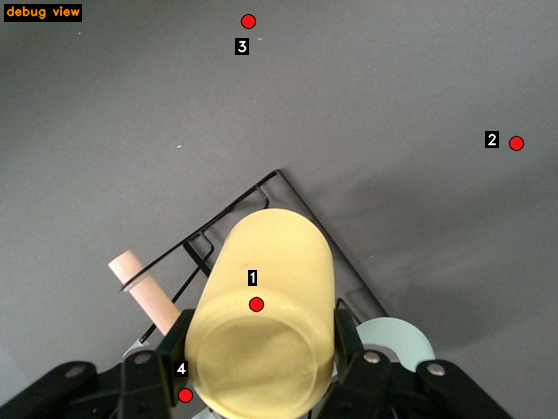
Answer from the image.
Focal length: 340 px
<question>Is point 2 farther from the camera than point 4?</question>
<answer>no</answer>
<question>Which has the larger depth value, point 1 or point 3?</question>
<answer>Point 3, I'd say.</answer>
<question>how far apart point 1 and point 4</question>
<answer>~364 mm</answer>
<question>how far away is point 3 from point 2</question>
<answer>Around 265 mm.</answer>
